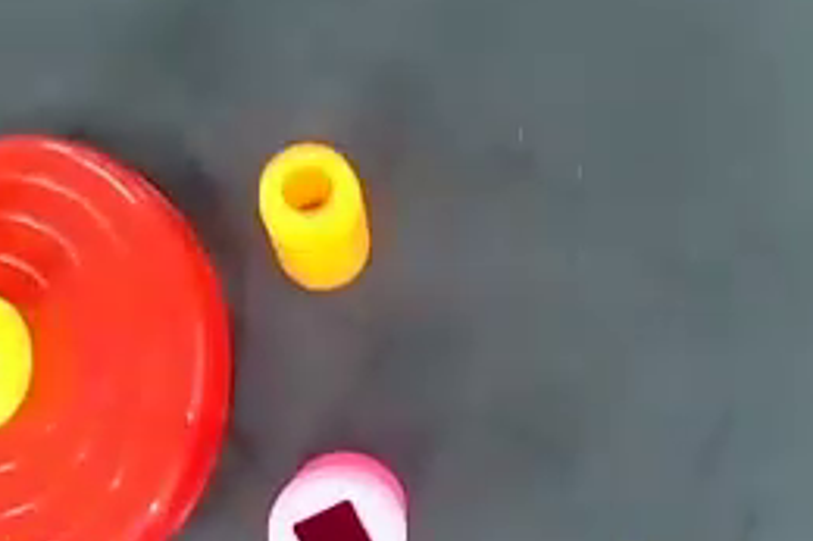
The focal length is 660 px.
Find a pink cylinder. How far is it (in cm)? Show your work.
Location: (342, 511)
Endpoints: (267, 528), (404, 528)
Size in the image = 404 - 267 = 137 px
Physical size ≈ 3.4 cm
Distance = focal length * physical size / size in the image = 660 * 3.4 / 137 = 16.4 cm
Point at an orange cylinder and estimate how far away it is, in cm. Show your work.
Location: (314, 198)
Endpoints: (264, 217), (364, 217)
Size in the image = 364 - 264 = 100 px
Physical size ≈ 2.7 cm
Distance = focal length * physical size / size in the image = 660 * 2.7 / 100 = 17.8 cm
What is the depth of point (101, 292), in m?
0.198
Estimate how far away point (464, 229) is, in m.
0.223
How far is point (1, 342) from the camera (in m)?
0.183
